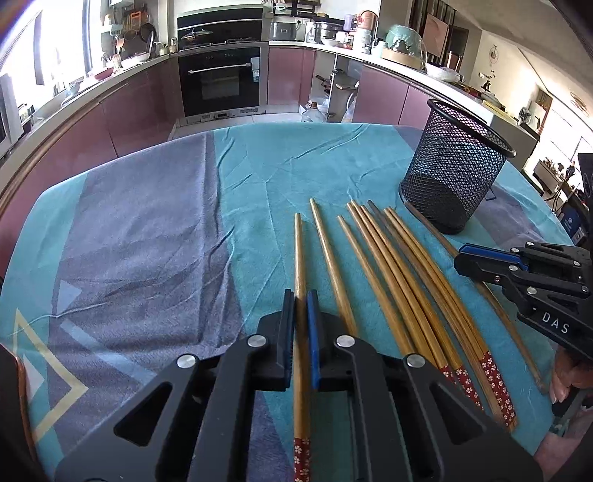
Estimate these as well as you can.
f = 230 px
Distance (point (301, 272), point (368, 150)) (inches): 7.5
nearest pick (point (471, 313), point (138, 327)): point (138, 327)
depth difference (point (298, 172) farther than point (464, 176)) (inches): 2.7
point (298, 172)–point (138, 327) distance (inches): 7.2
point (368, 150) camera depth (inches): 9.9
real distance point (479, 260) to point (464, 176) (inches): 2.5
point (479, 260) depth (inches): 5.0
